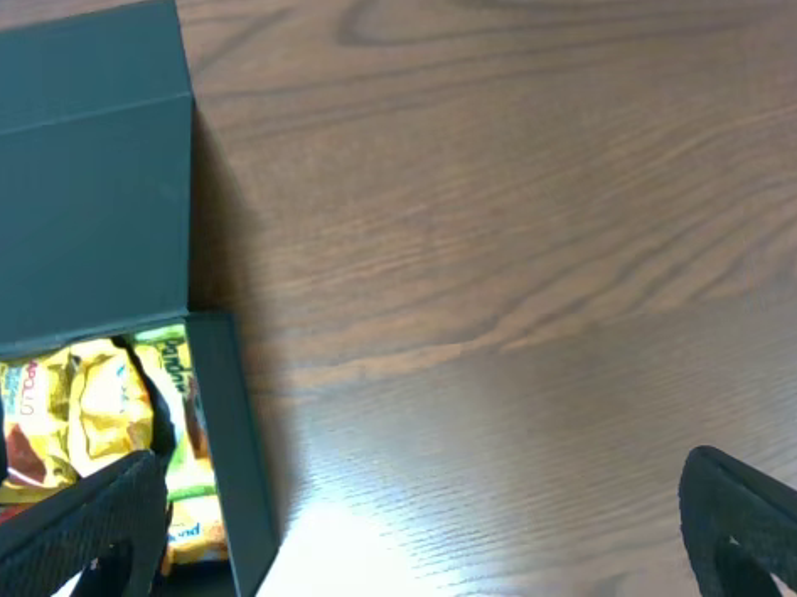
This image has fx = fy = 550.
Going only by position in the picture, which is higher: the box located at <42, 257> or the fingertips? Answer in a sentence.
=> In the picture, the box located at <42, 257> appears higher than the fingertips.
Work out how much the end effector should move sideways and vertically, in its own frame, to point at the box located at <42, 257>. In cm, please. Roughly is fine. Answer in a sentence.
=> To center the box located at <42, 257> on the tool axis, the gripper moves 24 cm left and 5 cm down.
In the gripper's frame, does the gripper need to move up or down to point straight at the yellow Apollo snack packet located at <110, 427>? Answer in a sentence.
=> For pointing at the yellow Apollo snack packet located at <110, 427>, the required vertical shift in the gripper's frame is down.
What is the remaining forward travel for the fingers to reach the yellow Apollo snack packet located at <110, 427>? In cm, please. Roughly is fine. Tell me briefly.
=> 22 cm along the approach axis.
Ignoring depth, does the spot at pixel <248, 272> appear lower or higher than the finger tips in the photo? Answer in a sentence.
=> The spot at pixel <248, 272> is higher in the photo.
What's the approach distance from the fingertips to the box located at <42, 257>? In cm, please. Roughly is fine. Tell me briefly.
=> Approx. 25 cm.
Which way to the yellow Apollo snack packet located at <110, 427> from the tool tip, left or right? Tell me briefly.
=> Left for the yellow Apollo snack packet located at <110, 427>.
